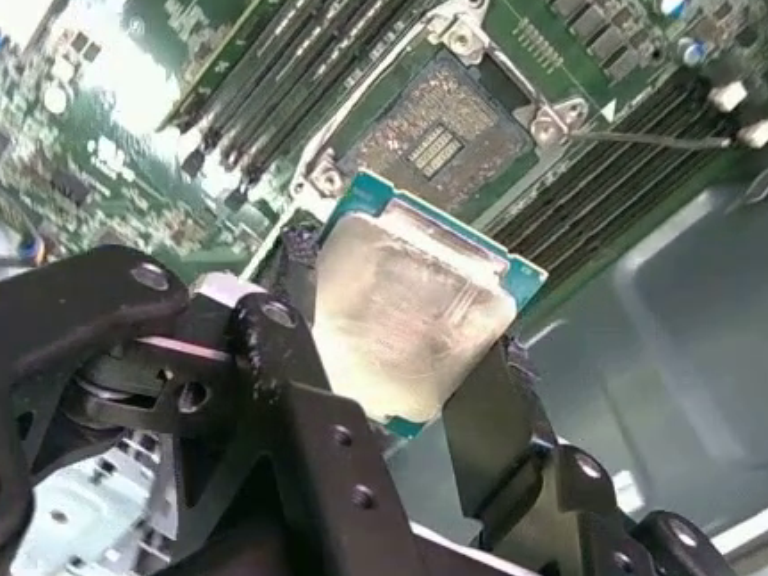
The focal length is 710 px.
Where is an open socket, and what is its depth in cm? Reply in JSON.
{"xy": [457, 134], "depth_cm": 26.8}
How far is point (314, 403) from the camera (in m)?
0.091
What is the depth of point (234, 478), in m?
0.096
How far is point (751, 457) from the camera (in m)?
0.200
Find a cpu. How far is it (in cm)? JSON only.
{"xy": [407, 296], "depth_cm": 14.3}
